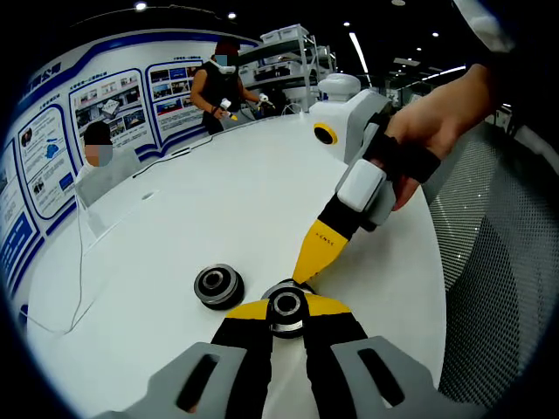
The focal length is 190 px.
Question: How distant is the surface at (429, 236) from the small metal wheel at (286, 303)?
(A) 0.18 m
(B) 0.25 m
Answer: A

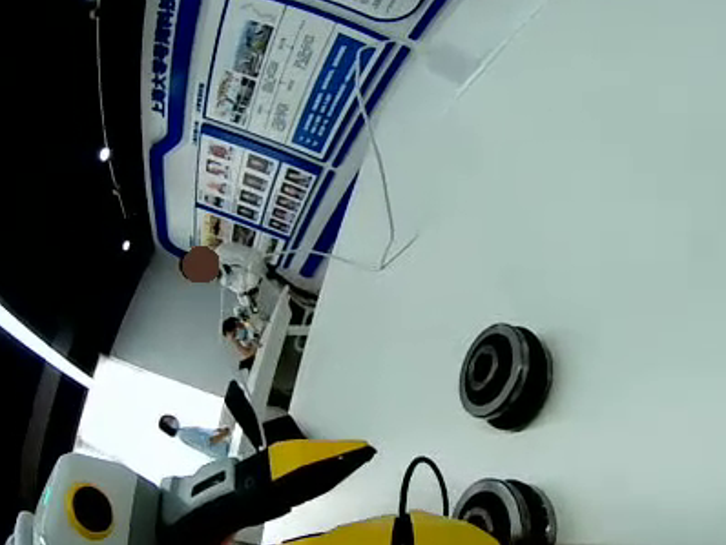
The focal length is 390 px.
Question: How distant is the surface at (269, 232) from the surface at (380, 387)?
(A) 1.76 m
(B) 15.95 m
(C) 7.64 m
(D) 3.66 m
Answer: D

